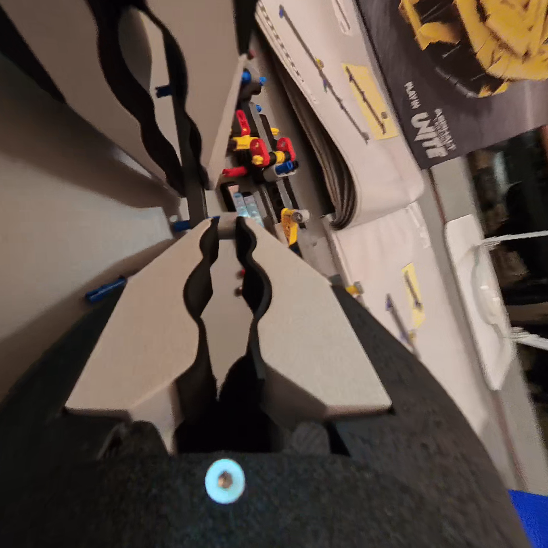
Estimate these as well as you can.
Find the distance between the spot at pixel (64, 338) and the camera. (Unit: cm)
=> About 7.3 cm
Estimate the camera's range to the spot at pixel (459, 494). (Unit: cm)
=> About 5.8 cm
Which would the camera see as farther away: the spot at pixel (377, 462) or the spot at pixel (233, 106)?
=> The spot at pixel (233, 106)
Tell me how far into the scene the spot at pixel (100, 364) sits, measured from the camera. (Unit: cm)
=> About 6.8 cm
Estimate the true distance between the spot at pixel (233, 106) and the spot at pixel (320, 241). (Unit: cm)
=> About 14.1 cm
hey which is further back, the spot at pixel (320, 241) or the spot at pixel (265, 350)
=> The spot at pixel (320, 241)
